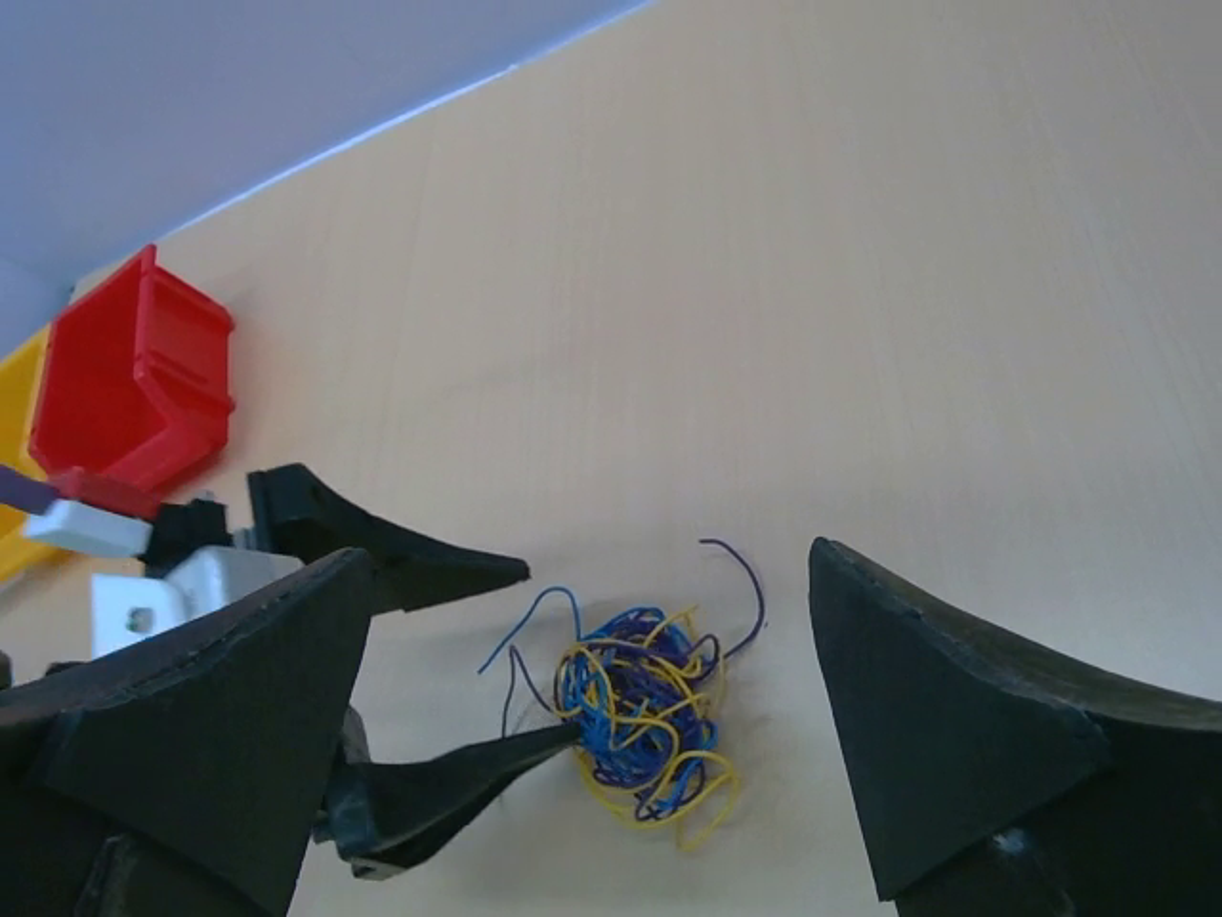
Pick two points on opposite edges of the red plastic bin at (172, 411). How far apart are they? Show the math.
True size ≈ 14.9 cm
Opposite edges: (48, 350), (228, 385)
Apparent size = √((228 − 48)² + (385 − 350)²) = 183 px
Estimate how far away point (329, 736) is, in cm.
12.5
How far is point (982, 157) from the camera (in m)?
0.368
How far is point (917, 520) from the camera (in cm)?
31.3
